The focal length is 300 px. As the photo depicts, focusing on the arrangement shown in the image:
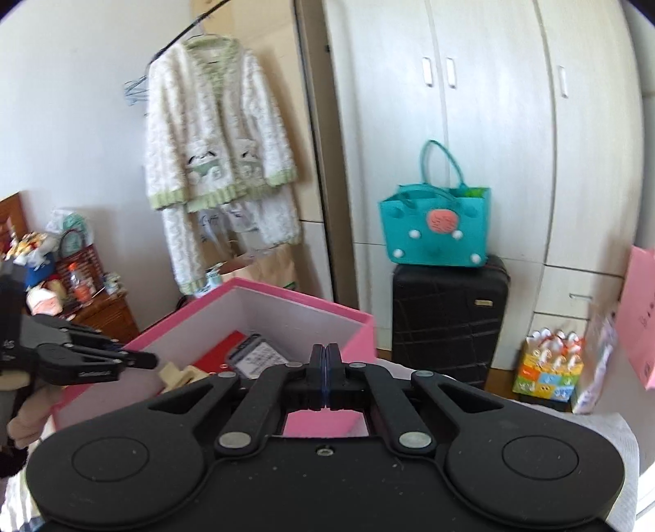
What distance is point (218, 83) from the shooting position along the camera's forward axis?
86.3cm

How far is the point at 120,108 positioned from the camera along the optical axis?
1.036 meters

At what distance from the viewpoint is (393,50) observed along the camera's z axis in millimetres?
726

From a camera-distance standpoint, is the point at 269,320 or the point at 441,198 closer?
the point at 269,320

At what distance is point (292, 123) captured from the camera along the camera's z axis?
1.116m

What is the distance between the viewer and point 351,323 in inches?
11.69

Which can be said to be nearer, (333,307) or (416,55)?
(333,307)

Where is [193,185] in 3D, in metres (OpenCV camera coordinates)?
(-0.438, -0.336, 0.914)

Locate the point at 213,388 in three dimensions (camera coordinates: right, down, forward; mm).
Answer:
(-32, 29, 79)

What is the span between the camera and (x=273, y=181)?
110.1cm

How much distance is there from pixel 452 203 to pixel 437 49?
1.634 feet

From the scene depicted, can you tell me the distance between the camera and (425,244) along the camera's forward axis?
0.824m

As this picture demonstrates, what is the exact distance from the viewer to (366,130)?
91.1 centimetres

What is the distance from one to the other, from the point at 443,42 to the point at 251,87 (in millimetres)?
697

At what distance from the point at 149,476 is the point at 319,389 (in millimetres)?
58

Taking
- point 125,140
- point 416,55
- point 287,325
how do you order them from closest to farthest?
point 287,325
point 416,55
point 125,140

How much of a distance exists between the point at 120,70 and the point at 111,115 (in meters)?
0.246

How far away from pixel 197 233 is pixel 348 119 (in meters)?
0.672

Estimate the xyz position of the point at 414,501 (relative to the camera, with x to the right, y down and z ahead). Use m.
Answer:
(0.016, 0.037, 0.041)

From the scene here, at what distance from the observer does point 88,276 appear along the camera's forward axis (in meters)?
0.963

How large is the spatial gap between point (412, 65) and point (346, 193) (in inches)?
22.38

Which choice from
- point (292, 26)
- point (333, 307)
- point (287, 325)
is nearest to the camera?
point (333, 307)

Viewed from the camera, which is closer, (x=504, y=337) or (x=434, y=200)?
(x=434, y=200)
